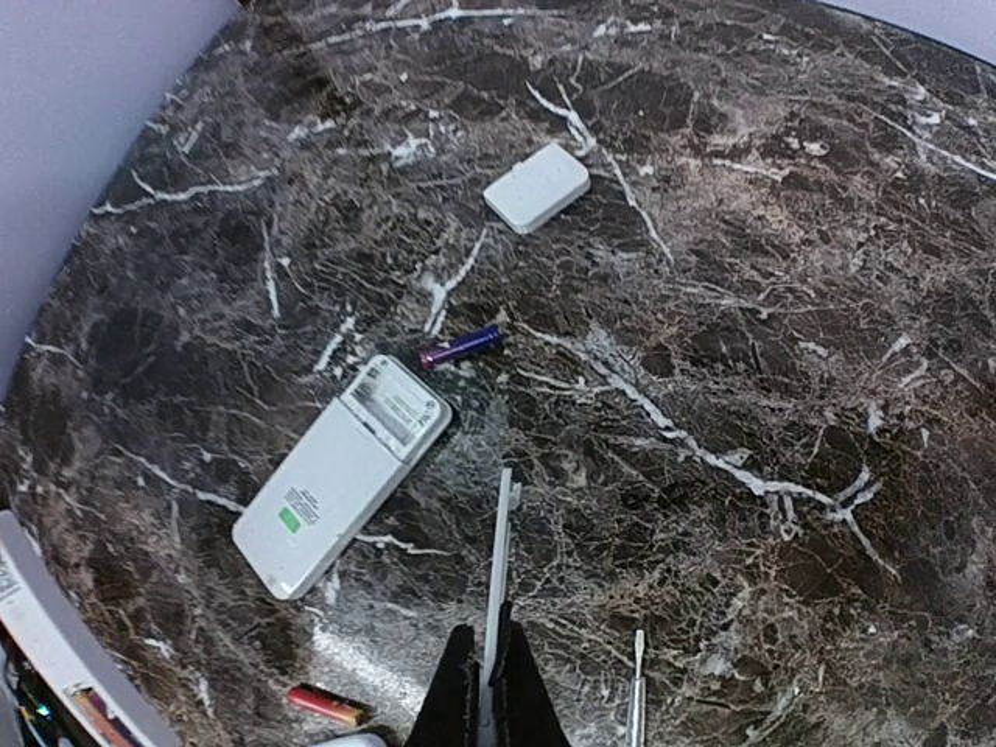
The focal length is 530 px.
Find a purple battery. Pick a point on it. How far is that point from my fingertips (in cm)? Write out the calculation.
Where the fingertips would meet: at (485, 645), depth ~ 9.4 cm
Purple battery: at (486, 338), depth ~ 26.8 cm
Ahead = object depth - fingertip depth = 26.8 - 9.4 = 17.4 cm
Right of the fingertips ~ 0.1 cm
Down from the fingertips ~ -7.0 cm
Distance = sqrt(ahead**2 + right**2 + down**2) = sqrt(17.4**2 + 0.1**2 + (-7.0)**2) = 18.8 cm
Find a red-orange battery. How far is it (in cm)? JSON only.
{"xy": [313, 699], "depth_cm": 23.4}
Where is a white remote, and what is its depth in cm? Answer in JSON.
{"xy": [375, 431], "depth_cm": 26.3}
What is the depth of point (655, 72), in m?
0.304
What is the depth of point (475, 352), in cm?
27.7
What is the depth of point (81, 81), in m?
0.419
